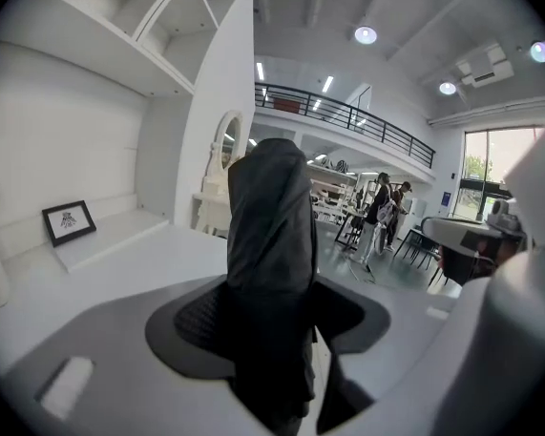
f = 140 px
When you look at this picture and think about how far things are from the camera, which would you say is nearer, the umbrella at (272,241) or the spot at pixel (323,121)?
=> The umbrella at (272,241).
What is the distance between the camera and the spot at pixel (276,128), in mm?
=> 3794 millimetres.
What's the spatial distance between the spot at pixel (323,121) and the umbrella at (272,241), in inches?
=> 179 inches.
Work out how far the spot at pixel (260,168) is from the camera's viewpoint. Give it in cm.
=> 10 centimetres.
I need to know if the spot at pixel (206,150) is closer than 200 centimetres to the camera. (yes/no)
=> Yes.
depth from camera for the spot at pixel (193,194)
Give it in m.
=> 1.03 metres.
